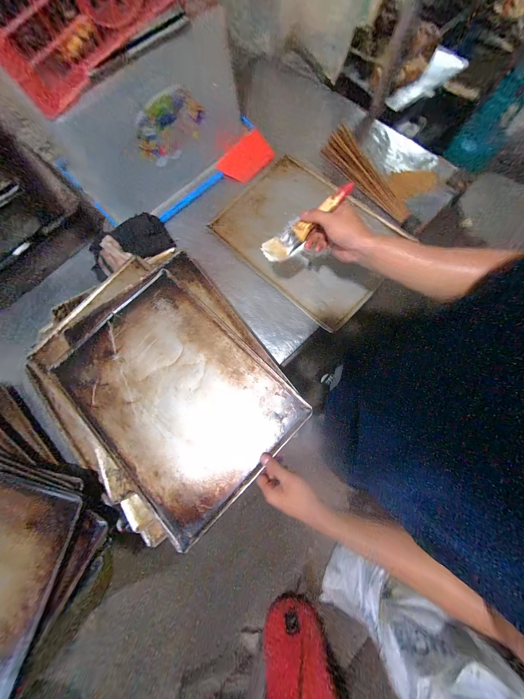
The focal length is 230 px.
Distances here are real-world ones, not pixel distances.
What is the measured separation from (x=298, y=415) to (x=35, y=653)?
1.802 ft

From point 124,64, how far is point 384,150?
0.643 metres

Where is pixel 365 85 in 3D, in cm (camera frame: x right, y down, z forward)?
(32.9, -83.7, 72.6)

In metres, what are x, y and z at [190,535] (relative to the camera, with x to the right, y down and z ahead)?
(-0.121, 0.316, 0.389)

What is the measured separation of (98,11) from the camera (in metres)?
0.375

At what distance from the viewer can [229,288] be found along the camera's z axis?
1.892 ft

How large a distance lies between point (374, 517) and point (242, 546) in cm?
115.5

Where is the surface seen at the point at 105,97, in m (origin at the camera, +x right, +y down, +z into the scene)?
(-0.303, -0.489, 0.444)

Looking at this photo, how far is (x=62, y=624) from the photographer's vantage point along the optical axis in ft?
1.262

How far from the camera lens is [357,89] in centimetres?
73.4

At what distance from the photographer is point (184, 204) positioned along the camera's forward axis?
2.095ft

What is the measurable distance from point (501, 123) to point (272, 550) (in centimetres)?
244.4

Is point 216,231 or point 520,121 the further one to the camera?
point 520,121

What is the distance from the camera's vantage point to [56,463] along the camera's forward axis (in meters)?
0.461

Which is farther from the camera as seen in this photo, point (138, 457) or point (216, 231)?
point (216, 231)

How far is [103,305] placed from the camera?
0.513 meters

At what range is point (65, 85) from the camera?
1.329 feet

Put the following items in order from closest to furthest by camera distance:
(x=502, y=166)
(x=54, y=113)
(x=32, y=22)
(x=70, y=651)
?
(x=32, y=22), (x=54, y=113), (x=70, y=651), (x=502, y=166)

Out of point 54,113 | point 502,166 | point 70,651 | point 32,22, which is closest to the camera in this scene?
point 32,22

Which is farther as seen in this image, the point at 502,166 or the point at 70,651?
the point at 502,166

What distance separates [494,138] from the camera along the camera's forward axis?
119.5 cm

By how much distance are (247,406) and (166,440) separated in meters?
0.167

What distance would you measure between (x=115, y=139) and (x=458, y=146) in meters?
1.654
